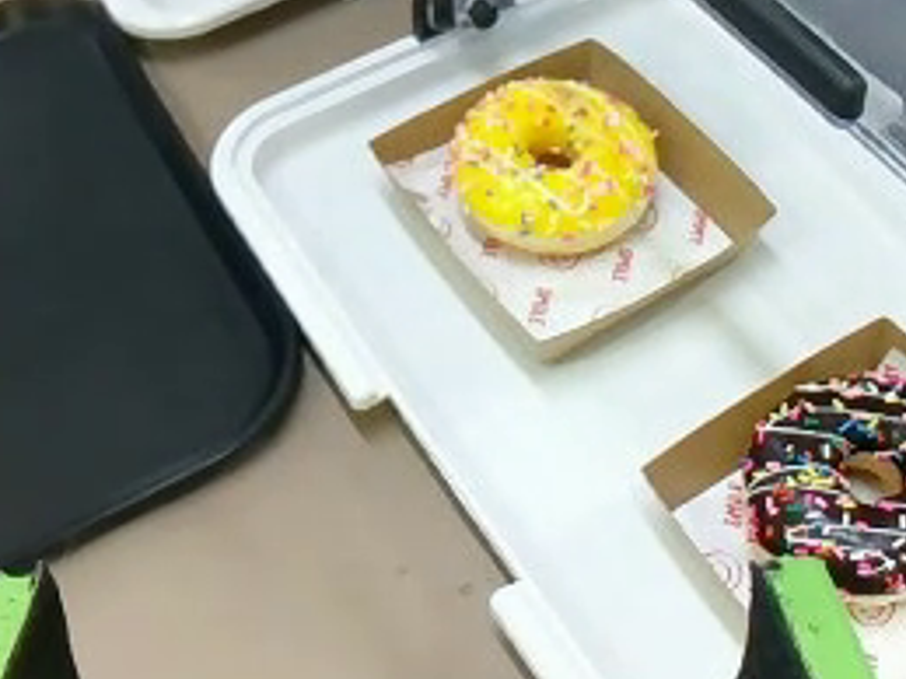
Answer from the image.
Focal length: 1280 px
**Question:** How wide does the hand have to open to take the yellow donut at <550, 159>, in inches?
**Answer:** 3.5 in

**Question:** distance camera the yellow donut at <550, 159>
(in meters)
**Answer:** 0.588 m

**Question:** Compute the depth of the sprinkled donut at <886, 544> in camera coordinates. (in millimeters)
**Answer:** 434 mm

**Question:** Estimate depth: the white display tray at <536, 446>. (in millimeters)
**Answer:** 512 mm

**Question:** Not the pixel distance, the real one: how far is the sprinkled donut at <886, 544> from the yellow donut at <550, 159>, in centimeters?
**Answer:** 23.9 cm

